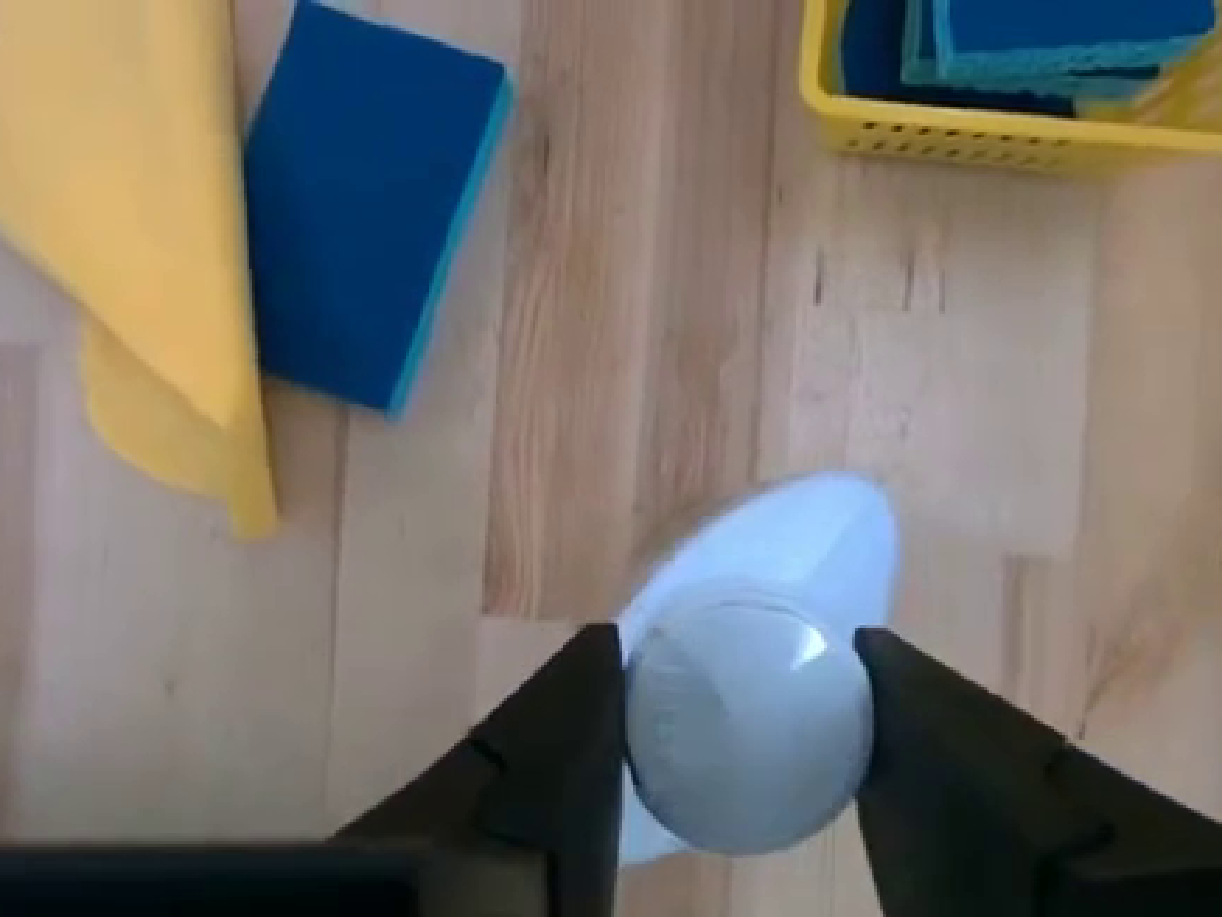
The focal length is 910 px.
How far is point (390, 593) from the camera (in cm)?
27.5
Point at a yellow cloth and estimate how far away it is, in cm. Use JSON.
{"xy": [65, 110], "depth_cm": 25.4}
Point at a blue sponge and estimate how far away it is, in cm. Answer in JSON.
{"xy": [382, 113], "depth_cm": 26.1}
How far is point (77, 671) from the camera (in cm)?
27.6
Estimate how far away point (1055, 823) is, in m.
0.061
